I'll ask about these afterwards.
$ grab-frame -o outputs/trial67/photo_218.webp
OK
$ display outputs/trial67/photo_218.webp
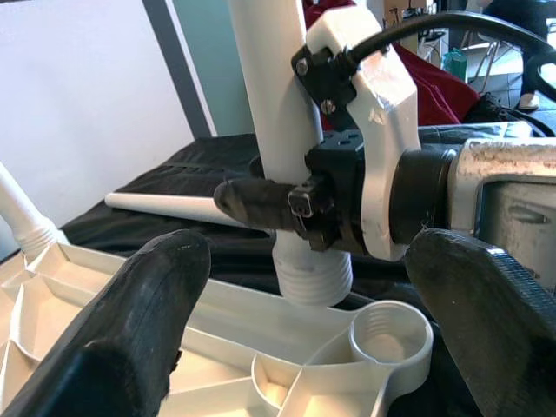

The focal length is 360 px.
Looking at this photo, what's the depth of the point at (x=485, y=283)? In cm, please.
7.0 cm.

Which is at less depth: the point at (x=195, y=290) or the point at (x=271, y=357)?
The point at (x=195, y=290).

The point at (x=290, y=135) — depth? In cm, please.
16.3 cm.

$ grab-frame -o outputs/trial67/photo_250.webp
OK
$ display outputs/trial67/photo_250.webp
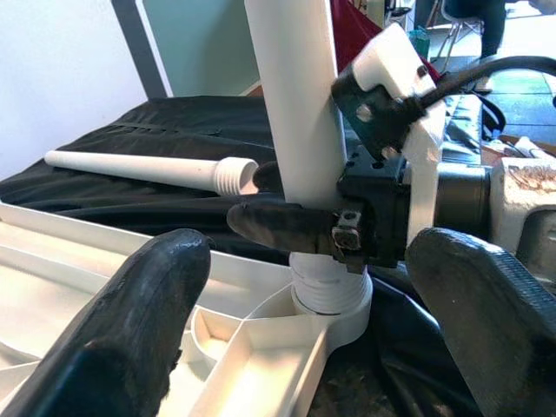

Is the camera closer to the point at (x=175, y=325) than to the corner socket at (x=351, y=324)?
Yes.

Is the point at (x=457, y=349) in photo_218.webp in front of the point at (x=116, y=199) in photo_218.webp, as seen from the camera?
Yes.

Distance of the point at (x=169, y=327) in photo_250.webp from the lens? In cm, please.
7.4 cm.

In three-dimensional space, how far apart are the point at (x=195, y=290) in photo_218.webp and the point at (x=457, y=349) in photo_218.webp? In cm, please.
6.4 cm.

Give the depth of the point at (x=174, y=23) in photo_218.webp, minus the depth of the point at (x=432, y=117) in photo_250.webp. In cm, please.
72.0 cm.

